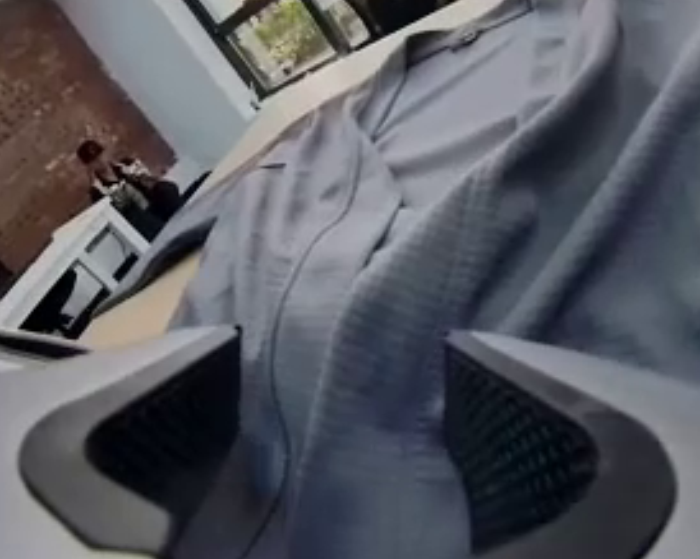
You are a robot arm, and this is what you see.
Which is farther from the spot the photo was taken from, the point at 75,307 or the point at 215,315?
the point at 75,307

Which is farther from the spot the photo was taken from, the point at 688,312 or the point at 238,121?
the point at 238,121

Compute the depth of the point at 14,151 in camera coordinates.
227 centimeters

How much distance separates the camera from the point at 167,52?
241 centimeters

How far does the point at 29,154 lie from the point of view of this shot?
237 centimeters

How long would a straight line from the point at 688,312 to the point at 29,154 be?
355 centimeters

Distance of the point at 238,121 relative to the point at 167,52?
80 centimeters

